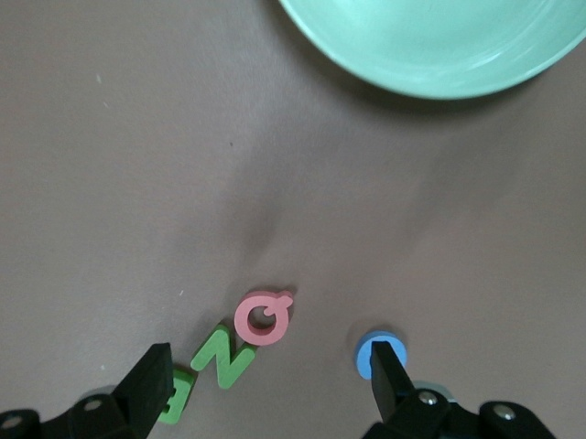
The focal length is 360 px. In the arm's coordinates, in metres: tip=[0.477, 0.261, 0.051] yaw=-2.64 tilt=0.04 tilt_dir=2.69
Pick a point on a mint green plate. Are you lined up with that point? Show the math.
Mint green plate: at (438, 49)
Spot straight below the gripper: (274, 309)
Offset right in the image ≈ 0.094 m
Offset up in the image ≈ 0.147 m
Image right, in the arm's axes = (cos(yaw), sin(yaw)) = (cos(-2.64), sin(-2.64)) = (-0.877, -0.481)
Image up, in the arm's axes = (-sin(yaw), cos(yaw)) = (0.481, -0.877)
Move = offset right × image right + offset up × image up = 0.094 × (-0.877, -0.481) + 0.147 × (0.481, -0.877) = (-0.012, -0.174) m
Target = tip + move = (0.477, 0.261) + (-0.012, -0.174) = (0.465, 0.087) m
Length of the move = √((-0.012)² + (-0.174)²) = 0.174 m
Lined up (within 0.02 m)? 0.174 ≥ 0.02, so no
